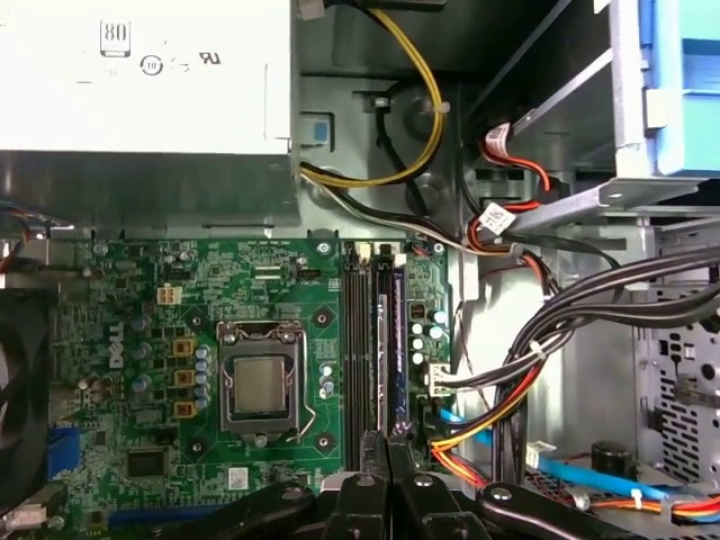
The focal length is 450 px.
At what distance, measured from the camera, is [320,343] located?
27.6 centimetres

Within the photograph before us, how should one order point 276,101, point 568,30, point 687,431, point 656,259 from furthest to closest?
point 687,431
point 656,259
point 568,30
point 276,101

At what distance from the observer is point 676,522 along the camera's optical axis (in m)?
0.233

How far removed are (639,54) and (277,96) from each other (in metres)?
0.118

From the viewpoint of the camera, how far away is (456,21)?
0.228 m

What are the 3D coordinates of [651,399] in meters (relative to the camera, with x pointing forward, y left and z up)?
(0.310, -0.207, -0.087)

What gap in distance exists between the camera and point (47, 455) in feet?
0.683

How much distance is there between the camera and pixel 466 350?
288 mm

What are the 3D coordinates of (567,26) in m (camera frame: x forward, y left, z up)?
(0.182, -0.086, 0.103)

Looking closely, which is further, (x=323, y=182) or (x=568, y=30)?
(x=323, y=182)

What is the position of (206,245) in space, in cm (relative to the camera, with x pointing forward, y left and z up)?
(27.0, 9.2, 1.8)

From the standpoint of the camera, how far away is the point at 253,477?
0.268 m

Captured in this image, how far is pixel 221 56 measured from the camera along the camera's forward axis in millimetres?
134

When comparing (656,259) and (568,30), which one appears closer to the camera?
(568,30)

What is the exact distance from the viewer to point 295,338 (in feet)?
0.889

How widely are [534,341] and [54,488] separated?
0.278 meters

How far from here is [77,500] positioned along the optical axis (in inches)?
10.09

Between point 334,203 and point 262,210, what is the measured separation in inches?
2.70

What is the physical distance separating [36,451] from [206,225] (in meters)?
0.143

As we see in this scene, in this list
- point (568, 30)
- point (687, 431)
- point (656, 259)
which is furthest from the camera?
point (687, 431)

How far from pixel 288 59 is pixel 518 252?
0.576 feet

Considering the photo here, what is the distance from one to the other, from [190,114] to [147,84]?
0.049 feet

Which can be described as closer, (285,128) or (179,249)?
(285,128)
